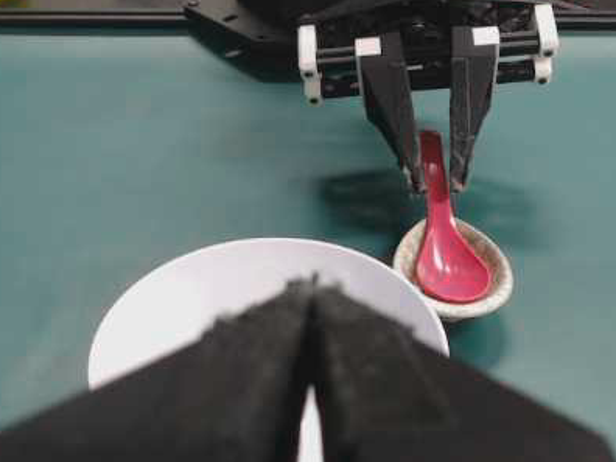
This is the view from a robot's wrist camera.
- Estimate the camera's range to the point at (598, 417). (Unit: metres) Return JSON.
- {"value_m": 0.441}
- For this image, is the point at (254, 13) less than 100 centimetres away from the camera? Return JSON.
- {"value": true}
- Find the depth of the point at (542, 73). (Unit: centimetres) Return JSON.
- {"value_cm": 50.8}
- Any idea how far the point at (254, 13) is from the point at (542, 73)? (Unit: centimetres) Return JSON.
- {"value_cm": 26.7}
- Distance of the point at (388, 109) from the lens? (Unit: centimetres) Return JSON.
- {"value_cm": 49.0}
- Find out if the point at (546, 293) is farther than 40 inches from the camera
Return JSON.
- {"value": false}
